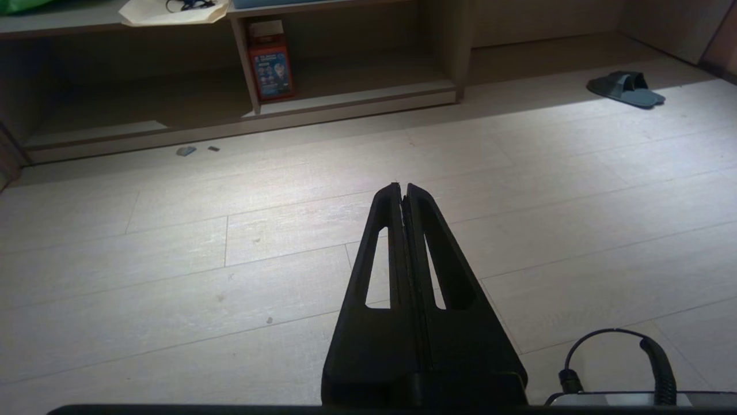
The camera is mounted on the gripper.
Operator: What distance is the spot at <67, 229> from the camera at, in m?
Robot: around 1.068 m
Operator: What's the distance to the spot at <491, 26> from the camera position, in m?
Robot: around 1.904 m
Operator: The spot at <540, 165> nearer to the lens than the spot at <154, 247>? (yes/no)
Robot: no
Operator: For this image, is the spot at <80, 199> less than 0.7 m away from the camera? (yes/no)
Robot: no
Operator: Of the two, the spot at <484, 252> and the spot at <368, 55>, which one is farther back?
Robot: the spot at <368, 55>
